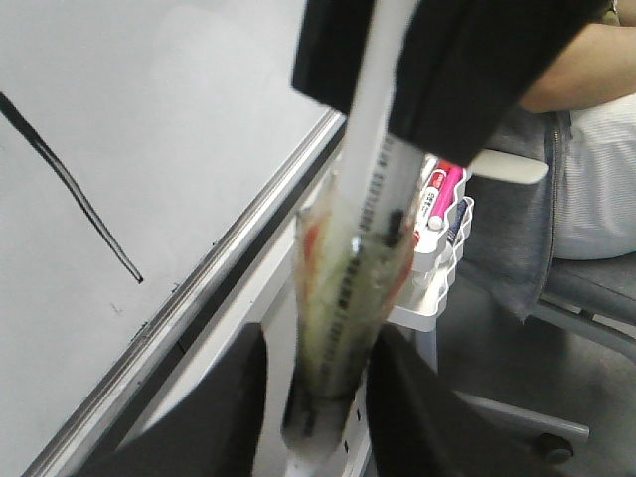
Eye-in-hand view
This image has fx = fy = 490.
Query: How much depth separates the spot at [224, 385] from the spot at [57, 50]? In cm, please. Leave out the unit.
Result: 8.8
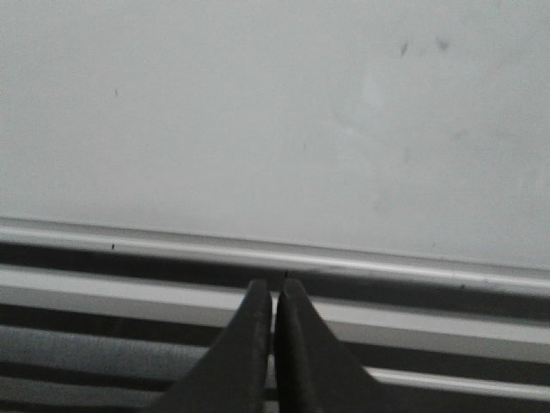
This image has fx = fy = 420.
Query: How much depth separates the spot at [237, 347] from the spot at [301, 126]? In cm, please. Leave out the unit.
Result: 16.2
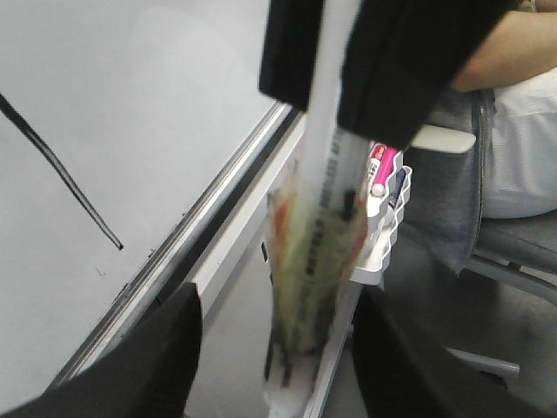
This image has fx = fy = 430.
Query: How much depth separates the spot at [389, 51] from the spot at [1, 142]? In cm, please. Leave out the unit.
Result: 9.0
